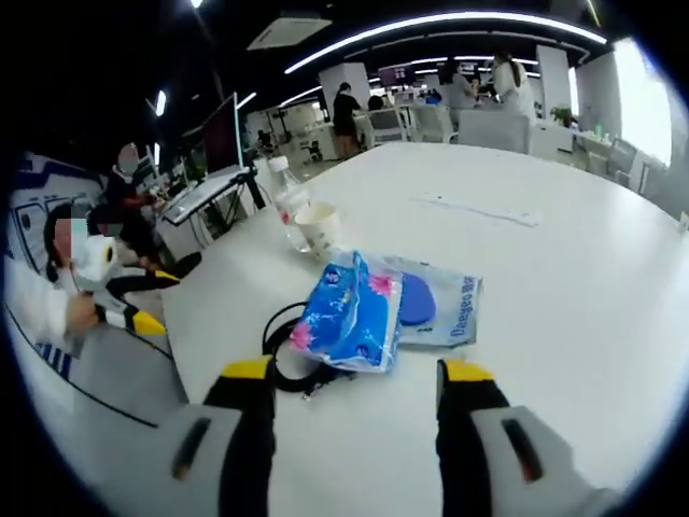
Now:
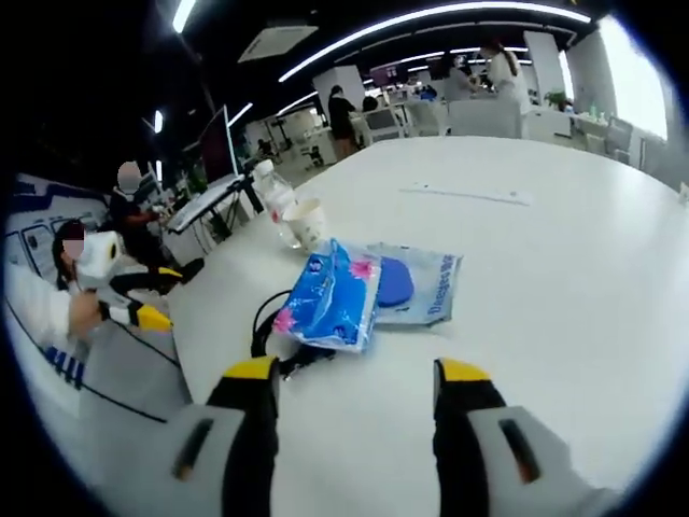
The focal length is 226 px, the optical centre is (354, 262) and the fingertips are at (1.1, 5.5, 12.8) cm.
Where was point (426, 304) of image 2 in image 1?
[449, 325]
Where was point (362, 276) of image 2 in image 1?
[383, 292]
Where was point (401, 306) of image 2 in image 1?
[422, 326]
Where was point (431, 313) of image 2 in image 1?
[454, 336]
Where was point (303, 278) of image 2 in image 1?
[318, 290]
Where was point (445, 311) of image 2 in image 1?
[468, 335]
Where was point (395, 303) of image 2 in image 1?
[417, 322]
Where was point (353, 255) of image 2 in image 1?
[373, 269]
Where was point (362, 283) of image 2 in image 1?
[383, 300]
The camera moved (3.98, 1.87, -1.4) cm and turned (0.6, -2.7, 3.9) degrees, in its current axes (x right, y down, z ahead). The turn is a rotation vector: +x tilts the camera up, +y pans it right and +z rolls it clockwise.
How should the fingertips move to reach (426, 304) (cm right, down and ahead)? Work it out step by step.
In image 1: (449, 325)
Lens distortion: too large to triangulate
Depth ≈ 23.2 cm
Right of the camera ≈ 7.8 cm
Down from the camera ≈ 4.5 cm
Offset = (right, down, depth) - fingertips = (7.8, 4.5, 23.2) - (1.1, 5.5, 12.8) = (6.7, -1.0, 10.4) cm
If I closed now, would that point be between the fingertips? no
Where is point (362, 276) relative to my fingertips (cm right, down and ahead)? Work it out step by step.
In image 1: (383, 292)
Lens distortion: small
Corrected for the turn = (383, 292) rotated by (-0.6, 2.7, -3.9) degrees = (396, 292)
Parallax in x = 396 - 362 = 34 px
Pixels from centre = 396 - 354 = 42 px
Depth = (focal length * move right - pixels from centre * move ahead) / parallax = (226 * 3.98 - 42 * (-1.4)) / 34 = (899.48 - (-58.8)) / 34 = 958.28 / 34 = 28.2 cm
Right of the camera = (x - centre x) * depth / focal length = (362 - 354) * 28.2 / 226 = 1.0 cm
Down from the camera = (y - centre y) * depth / focal length = (276 - 262) * 28.2 / 226 = 1.7 cm
Offset = (right, down, depth) - fingertips = (1.0, 1.7, 28.2) - (1.1, 5.5, 12.8) = (-0.1, -3.8, 15.4) cm
If I closed now, would that point be between the fingertips? no
